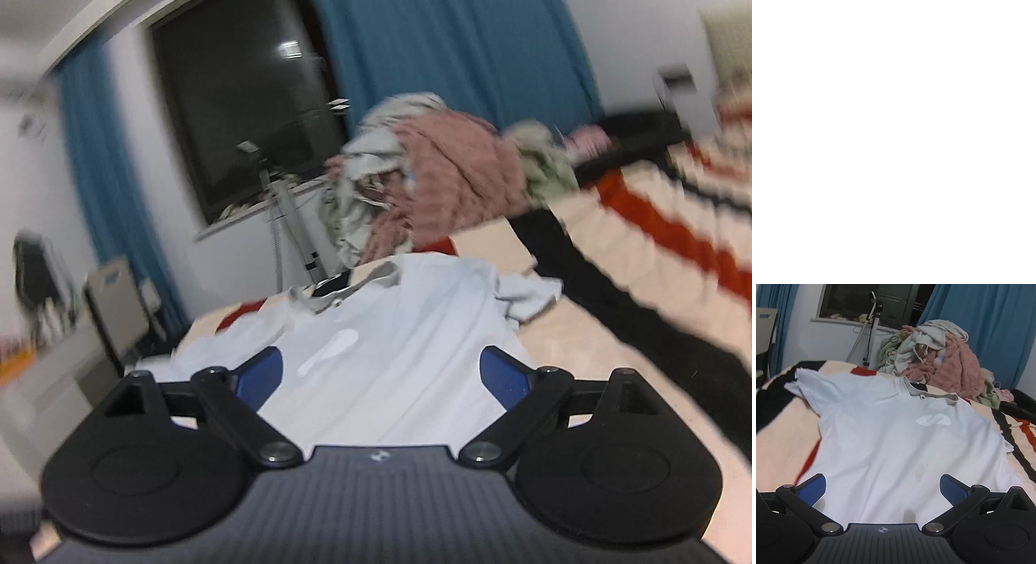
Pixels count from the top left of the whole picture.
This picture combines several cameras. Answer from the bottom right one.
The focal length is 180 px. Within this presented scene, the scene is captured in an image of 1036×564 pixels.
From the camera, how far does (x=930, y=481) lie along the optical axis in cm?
28.4

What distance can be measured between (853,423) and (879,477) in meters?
0.135

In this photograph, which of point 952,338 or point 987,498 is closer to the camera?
point 987,498

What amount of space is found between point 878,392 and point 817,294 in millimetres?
1624

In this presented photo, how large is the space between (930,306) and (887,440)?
5.265 ft

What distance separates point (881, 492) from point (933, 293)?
1776 mm

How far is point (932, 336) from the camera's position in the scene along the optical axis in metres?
1.203

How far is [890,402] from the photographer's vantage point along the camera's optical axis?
1.632ft

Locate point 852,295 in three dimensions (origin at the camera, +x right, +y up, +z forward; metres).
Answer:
(-0.417, 1.337, 1.435)

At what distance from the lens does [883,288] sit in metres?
1.429

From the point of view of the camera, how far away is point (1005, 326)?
149.8 centimetres

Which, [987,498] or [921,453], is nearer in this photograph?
[987,498]

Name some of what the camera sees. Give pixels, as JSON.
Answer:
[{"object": "dark window", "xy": [867, 293]}]

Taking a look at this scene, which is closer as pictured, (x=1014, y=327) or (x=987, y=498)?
(x=987, y=498)

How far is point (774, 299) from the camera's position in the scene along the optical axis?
3.669 ft

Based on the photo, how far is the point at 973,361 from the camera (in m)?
1.260

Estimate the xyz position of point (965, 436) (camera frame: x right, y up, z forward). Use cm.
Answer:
(18.7, -3.3, 45.2)

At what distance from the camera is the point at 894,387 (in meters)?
0.575
